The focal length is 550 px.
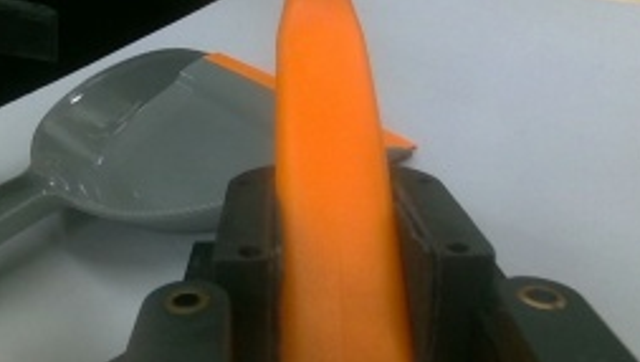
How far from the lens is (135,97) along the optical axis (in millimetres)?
337

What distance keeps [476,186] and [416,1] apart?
20.3 cm

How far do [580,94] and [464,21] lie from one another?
0.349ft

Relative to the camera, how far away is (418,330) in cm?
8.1

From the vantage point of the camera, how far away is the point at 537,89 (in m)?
0.296

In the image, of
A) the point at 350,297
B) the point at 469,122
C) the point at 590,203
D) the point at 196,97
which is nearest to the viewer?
the point at 350,297

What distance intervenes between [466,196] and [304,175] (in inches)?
6.55

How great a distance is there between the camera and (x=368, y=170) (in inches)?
3.65

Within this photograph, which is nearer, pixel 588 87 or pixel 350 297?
pixel 350 297

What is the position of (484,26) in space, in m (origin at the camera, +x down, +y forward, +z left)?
(-0.098, 0.357, -0.104)

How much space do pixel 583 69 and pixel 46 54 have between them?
0.887ft

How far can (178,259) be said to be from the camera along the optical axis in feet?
0.784

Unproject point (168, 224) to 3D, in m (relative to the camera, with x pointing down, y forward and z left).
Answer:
(0.018, 0.229, 0.065)

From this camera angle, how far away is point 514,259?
213 millimetres

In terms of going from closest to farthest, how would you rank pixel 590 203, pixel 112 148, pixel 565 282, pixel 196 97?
pixel 565 282, pixel 590 203, pixel 112 148, pixel 196 97

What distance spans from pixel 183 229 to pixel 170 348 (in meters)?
0.186

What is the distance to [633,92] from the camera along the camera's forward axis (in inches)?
11.04

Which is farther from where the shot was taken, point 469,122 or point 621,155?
point 469,122

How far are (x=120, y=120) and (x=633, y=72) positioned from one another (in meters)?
0.284

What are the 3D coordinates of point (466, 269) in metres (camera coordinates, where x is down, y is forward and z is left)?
(0.012, 0.075, -0.019)

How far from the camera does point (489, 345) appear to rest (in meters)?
0.073

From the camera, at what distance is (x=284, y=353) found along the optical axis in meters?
0.080

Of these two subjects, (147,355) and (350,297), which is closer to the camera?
(147,355)
